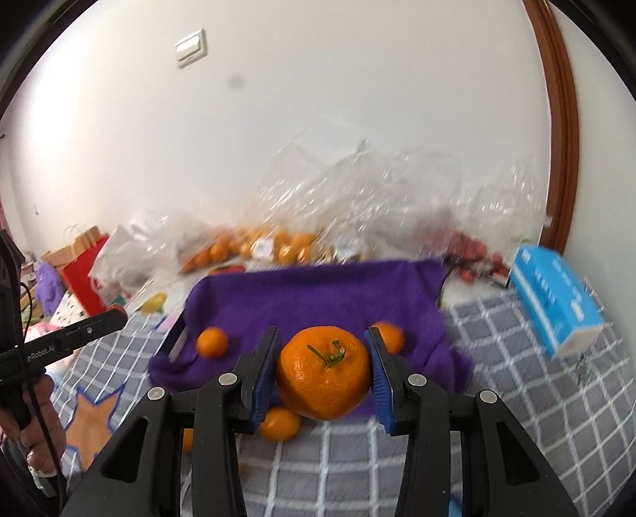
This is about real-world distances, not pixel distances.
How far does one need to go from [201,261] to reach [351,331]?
0.364 metres

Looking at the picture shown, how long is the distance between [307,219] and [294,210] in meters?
0.030

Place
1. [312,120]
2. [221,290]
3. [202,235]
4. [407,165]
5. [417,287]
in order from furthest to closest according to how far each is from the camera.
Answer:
[202,235], [312,120], [221,290], [417,287], [407,165]

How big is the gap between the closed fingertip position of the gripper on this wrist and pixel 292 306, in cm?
21.7

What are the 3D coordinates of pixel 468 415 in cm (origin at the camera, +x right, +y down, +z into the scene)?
(4.8, 4.8, 6.0)

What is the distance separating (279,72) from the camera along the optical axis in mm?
355

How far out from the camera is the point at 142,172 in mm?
507

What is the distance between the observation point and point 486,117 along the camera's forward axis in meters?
0.328

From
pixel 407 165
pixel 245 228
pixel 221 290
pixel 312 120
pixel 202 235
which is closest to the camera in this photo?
pixel 407 165

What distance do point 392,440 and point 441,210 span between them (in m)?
0.283

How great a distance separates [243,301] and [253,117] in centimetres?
36.1

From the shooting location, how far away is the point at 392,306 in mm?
307

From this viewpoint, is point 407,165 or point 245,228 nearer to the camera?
point 407,165

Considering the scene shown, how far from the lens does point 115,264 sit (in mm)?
498

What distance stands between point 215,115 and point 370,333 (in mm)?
539

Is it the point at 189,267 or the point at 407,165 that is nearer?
the point at 407,165

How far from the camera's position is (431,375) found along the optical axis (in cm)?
19.4

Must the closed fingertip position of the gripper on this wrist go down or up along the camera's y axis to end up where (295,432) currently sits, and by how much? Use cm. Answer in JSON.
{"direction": "down", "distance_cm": 10.7}

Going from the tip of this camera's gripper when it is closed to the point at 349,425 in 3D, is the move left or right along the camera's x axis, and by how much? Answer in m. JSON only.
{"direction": "right", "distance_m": 0.023}

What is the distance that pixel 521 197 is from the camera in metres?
0.308

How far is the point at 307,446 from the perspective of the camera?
18.0cm

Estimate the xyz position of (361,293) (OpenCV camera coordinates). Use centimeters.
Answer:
(5.4, 3.1, 34.0)

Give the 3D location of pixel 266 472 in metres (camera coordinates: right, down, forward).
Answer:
(-0.050, 0.177, 0.157)

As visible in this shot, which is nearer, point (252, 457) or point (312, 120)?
point (252, 457)

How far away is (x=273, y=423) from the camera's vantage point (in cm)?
18.0

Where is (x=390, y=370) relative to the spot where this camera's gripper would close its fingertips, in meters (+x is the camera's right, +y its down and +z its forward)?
(0.024, -0.001, -0.048)

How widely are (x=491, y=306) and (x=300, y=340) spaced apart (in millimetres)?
285
